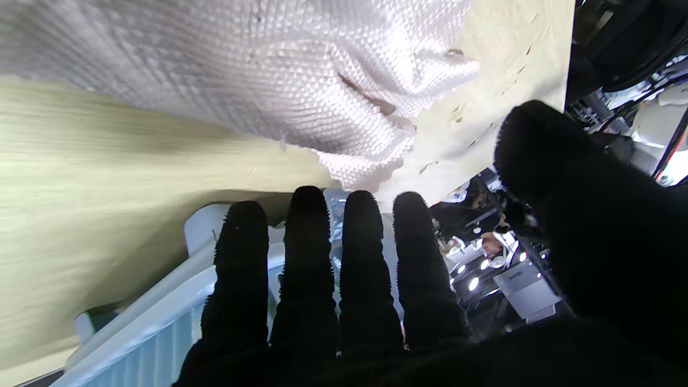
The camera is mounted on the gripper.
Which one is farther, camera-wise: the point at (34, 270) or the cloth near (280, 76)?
The point at (34, 270).
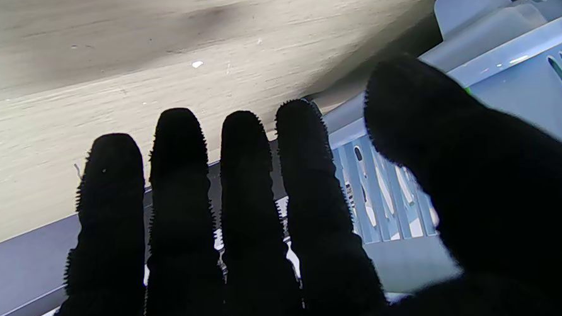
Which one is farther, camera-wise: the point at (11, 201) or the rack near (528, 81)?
The point at (11, 201).
